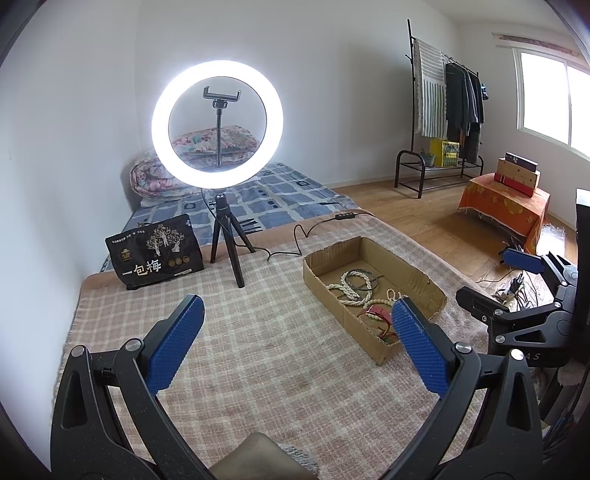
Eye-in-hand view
- distance camera to the point at (464, 178): 243.8 cm.
- sensor-to-point at (295, 85) distance: 149.4 cm.
- the point at (480, 198) distance from lens: 127.7 cm.
- depth at the point at (286, 376): 29.8 cm.
